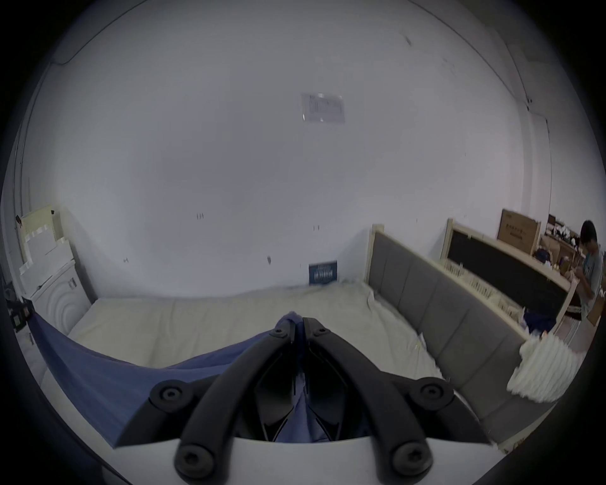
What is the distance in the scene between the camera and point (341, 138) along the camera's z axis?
0.826 meters

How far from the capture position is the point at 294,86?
0.675 meters

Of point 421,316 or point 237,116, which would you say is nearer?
point 421,316

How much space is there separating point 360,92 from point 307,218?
793 millimetres

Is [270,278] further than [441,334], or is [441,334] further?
[270,278]

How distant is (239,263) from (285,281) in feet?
0.946

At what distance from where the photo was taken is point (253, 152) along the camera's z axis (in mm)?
772

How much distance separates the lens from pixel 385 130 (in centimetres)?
84.3

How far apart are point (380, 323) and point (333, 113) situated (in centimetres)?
103.8

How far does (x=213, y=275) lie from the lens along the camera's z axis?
0.937 metres

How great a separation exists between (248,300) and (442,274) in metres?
0.914

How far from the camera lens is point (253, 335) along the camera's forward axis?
0.680 m

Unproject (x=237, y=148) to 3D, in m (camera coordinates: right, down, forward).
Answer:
(-0.316, -0.450, 0.748)

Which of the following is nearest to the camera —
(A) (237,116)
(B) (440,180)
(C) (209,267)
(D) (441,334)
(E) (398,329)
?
(D) (441,334)

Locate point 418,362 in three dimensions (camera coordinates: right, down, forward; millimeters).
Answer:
(416, 430, 462)

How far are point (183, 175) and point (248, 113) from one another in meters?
0.445

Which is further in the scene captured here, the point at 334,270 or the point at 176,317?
the point at 334,270

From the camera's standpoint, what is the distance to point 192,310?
80.8cm

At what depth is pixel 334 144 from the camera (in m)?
0.831

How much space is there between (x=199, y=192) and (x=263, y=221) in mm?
369

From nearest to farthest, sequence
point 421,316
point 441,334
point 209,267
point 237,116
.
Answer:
1. point 441,334
2. point 421,316
3. point 237,116
4. point 209,267

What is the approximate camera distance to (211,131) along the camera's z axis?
686 millimetres

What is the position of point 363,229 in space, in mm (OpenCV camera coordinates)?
(362, -81, 1035)
